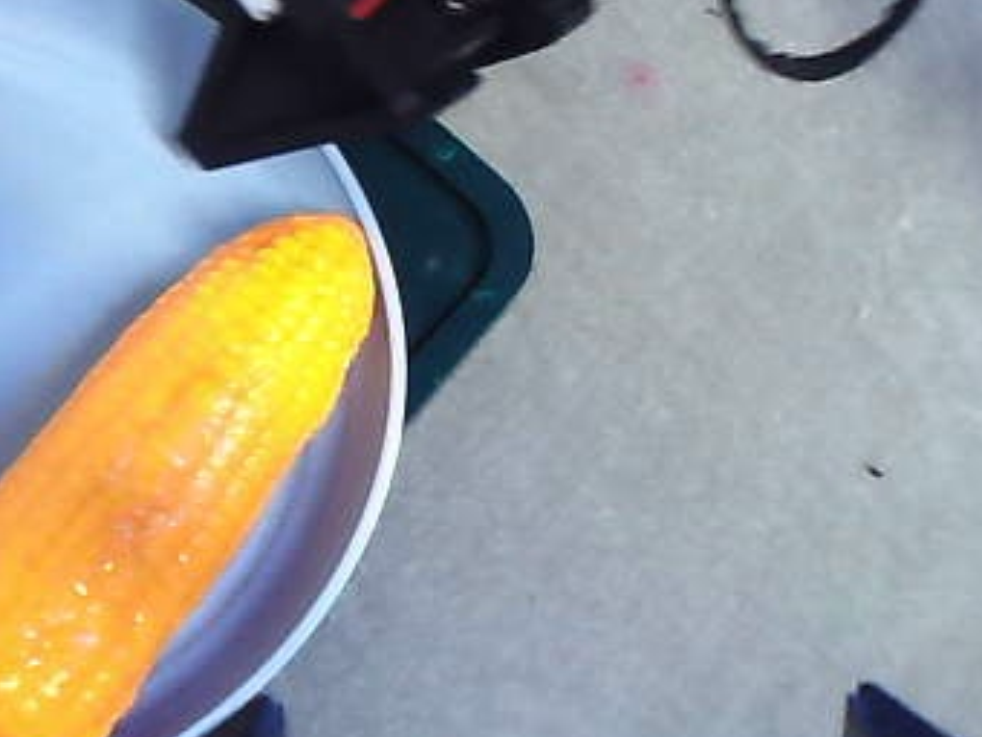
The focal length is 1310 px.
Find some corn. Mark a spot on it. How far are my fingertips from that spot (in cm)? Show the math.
Where the fingertips would meet: at (580, 727), depth ≈ 12.3 cm
Corn: at (108, 527), depth ≈ 25.2 cm
Ahead = object depth - fingertip depth = 25.2 - 12.3 = 12.9 cm
Right of the fingertips ≈ -9.0 cm
Down from the fingertips ≈ -0.8 cm
Straight-line distance = sqrt(ahead^2 + right^2 + down^2) = sqrt(12.9^2 + (-9.0)^2 + (-0.8)^2) = 15.7 cm
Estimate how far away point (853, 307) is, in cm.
39.2
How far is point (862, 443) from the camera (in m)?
0.38
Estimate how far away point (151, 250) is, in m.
0.32
